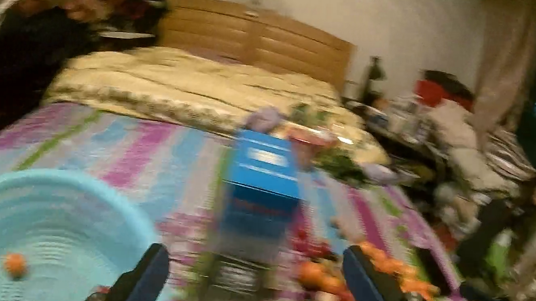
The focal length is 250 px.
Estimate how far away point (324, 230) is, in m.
0.536
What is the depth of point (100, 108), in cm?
70.8
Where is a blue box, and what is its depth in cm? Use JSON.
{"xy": [259, 191], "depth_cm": 24.1}
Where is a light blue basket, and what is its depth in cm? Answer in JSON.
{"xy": [77, 233], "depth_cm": 29.7}
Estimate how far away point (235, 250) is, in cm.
27.6
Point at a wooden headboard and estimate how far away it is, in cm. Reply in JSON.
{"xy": [266, 40], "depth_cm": 156.9}
